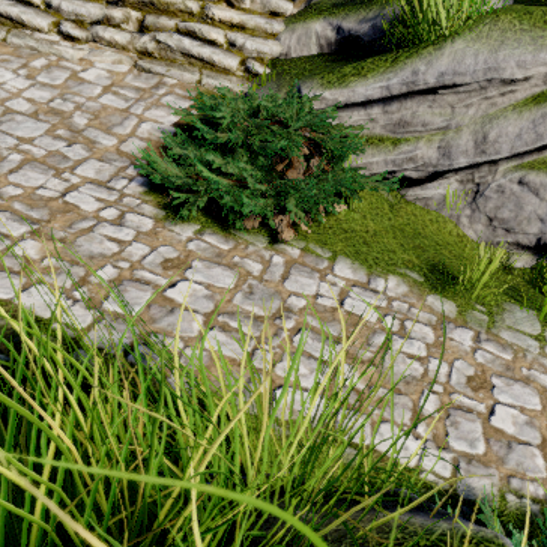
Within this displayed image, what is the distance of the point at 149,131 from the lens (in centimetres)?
594

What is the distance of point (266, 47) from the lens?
6.85 m

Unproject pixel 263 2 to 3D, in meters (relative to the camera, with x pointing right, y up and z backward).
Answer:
(-0.07, 3.68, -7.21)

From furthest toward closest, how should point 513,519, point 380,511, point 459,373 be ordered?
point 459,373, point 513,519, point 380,511

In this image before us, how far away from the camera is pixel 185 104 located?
249 inches

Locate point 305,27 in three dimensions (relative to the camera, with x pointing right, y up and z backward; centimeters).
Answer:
(48, 319, -680)

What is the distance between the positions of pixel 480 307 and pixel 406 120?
223 cm

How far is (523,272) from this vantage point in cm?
574

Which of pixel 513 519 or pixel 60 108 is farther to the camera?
pixel 60 108

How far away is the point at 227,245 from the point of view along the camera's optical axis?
4671 millimetres

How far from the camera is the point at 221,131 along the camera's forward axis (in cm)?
508

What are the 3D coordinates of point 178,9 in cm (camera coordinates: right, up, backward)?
(-122, 349, -716)

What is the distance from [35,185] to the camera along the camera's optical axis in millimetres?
4899

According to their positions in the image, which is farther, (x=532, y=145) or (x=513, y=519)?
(x=532, y=145)

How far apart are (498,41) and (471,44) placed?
0.92ft

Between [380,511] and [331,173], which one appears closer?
[380,511]

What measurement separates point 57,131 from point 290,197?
2842mm

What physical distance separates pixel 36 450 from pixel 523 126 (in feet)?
17.7

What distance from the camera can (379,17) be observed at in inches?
236

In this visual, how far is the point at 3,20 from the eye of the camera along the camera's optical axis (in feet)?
23.3

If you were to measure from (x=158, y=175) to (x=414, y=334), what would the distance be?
282 cm

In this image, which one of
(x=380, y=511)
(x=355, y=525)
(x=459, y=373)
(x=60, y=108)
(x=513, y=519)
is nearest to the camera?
(x=355, y=525)

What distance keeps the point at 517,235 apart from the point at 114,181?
465 centimetres
